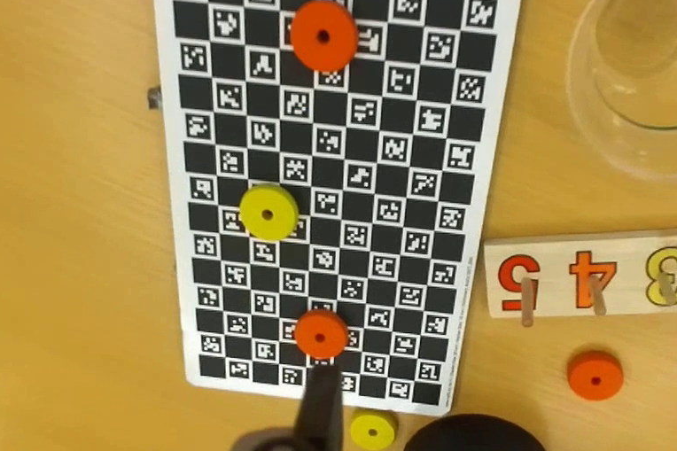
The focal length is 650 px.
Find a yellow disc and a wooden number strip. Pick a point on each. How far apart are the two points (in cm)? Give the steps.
Yellow disc: at (278, 201), depth ~ 40.1 cm
Wooden number strip: at (629, 303), depth ~ 41.2 cm
Offset across the image ~ 22.9 cm
Depth offset = 41.2 - 40.1 = 1.1 cm
Straight-line distance = sqrt(offset across the image**2 + depth offset**2) = sqrt(22.9**2 + 1.1**2) = 22.9 cm
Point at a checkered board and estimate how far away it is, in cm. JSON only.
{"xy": [393, 184], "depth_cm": 39.9}
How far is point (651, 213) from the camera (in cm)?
39.4
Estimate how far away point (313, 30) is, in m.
0.351
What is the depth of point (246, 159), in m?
0.399
